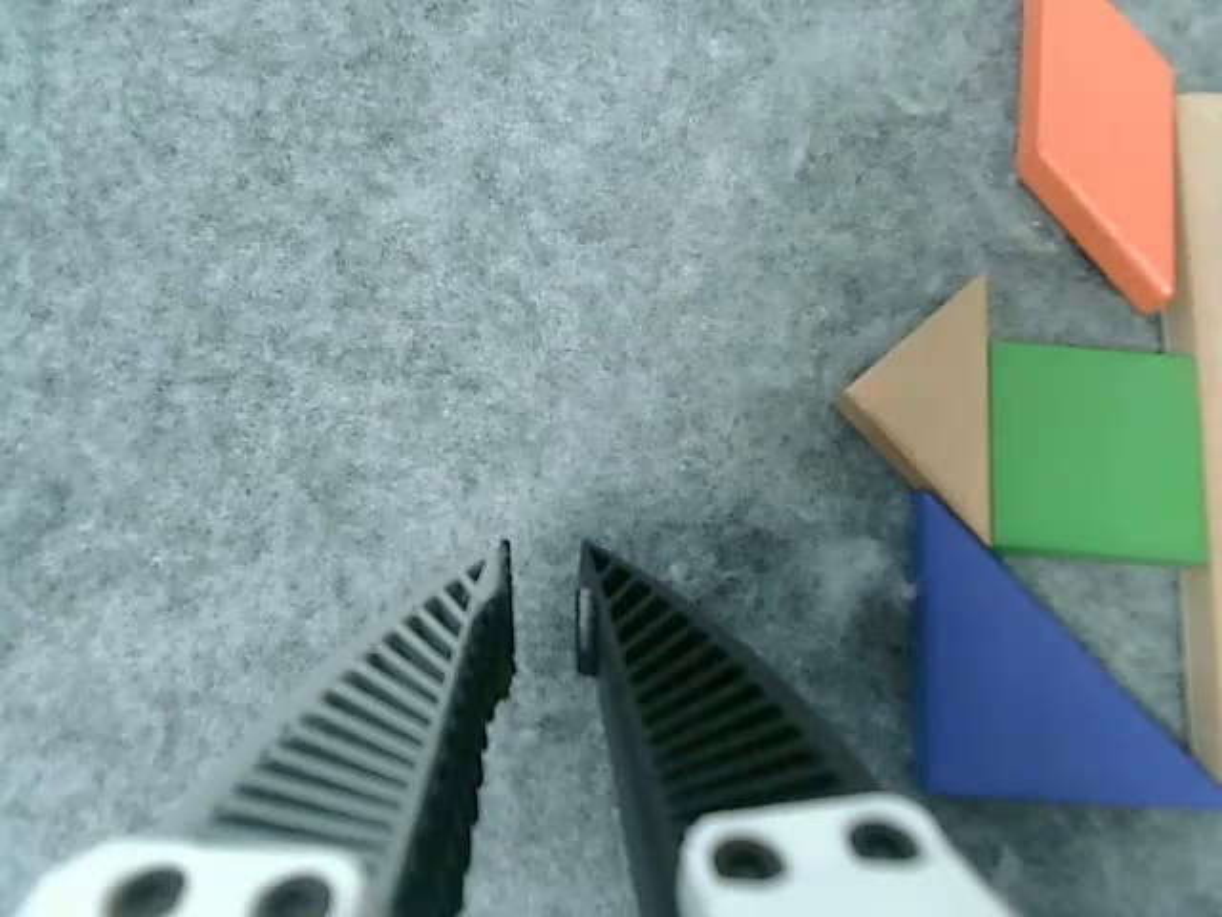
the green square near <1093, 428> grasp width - 3.4 centimeters
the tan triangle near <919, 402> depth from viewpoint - 14.6 centimeters
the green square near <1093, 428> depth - 14.4 centimeters
